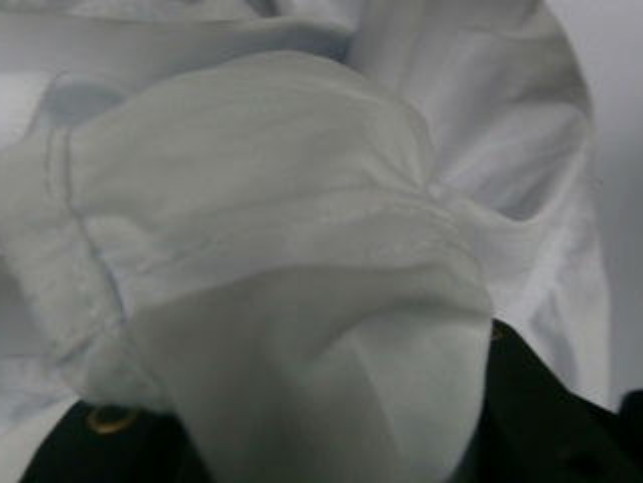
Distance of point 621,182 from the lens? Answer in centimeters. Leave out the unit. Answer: 20.8
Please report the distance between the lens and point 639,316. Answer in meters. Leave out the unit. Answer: 0.188
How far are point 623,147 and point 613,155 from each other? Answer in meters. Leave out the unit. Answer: 0.008
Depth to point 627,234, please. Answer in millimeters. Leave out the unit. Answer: 199
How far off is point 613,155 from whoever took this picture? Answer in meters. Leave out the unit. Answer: 0.212
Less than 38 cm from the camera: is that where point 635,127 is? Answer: yes
